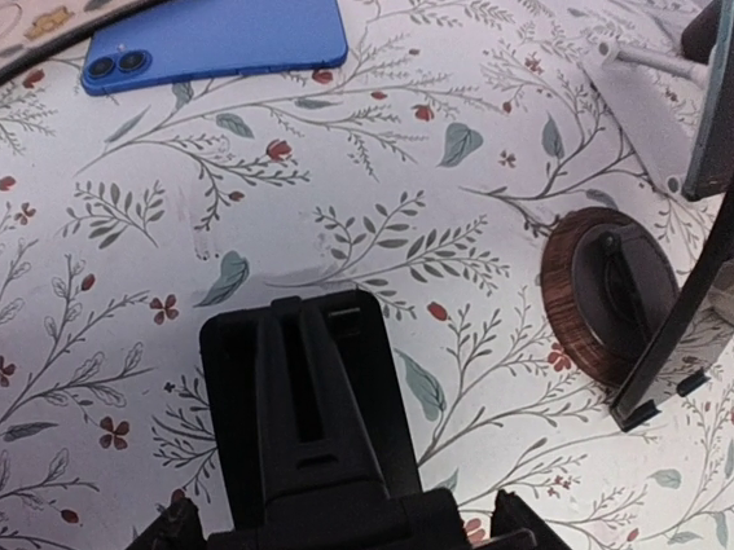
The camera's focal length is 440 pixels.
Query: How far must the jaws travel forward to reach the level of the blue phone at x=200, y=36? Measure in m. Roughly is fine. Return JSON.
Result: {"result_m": 0.18}
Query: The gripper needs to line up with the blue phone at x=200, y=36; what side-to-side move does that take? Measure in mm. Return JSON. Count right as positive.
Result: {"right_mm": -80}
